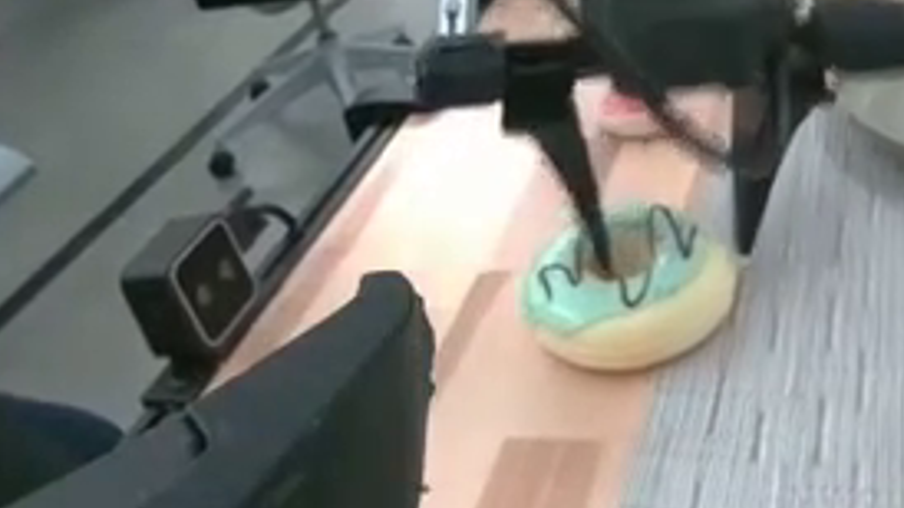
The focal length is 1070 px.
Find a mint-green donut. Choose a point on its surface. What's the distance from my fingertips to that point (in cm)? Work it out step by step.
Where the fingertips would meet: pixel (701, 315), depth ≈ 10.9 cm
Mint-green donut: pixel (635, 291), depth ≈ 39.8 cm
Ahead = object depth − fingertip depth = 39.8 − 10.9 = 28.9 cm
Right of the fingertips ≈ 0.3 cm
Down from the fingertips ≈ 4.1 cm
Straight-line distance = √(ahead² + right² + down²) = √(28.9² + 0.3² + 4.1²) = 29.2 cm
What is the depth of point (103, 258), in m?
2.24
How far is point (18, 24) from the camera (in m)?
3.82
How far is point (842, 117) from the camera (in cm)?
53.2
